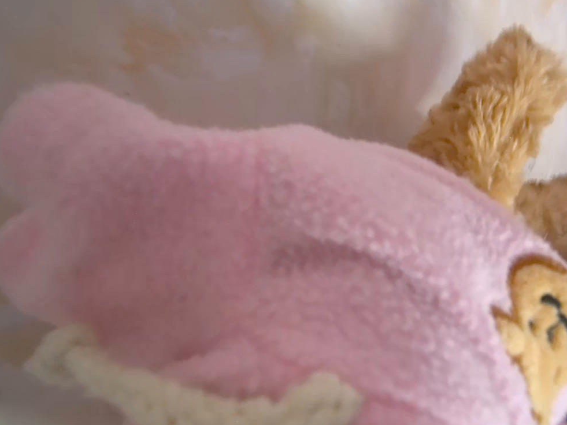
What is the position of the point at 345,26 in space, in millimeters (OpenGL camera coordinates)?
(25, 67, -147)

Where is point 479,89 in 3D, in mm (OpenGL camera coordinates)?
(75, 44, -135)

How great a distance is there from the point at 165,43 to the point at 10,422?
0.092 metres

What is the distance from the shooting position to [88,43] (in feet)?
0.325

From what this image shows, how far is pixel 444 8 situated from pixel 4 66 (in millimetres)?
186

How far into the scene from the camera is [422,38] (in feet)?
0.601

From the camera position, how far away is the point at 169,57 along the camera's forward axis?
0.110 m

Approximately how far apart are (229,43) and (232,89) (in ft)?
0.039

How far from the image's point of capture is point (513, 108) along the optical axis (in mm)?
131

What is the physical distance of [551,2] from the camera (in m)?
0.308

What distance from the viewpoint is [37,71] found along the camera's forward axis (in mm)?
95

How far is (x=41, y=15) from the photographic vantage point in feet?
0.305

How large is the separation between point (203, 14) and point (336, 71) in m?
0.055

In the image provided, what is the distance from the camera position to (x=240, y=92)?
0.125 m

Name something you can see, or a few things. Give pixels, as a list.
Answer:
- cream knitted cord [199,418]
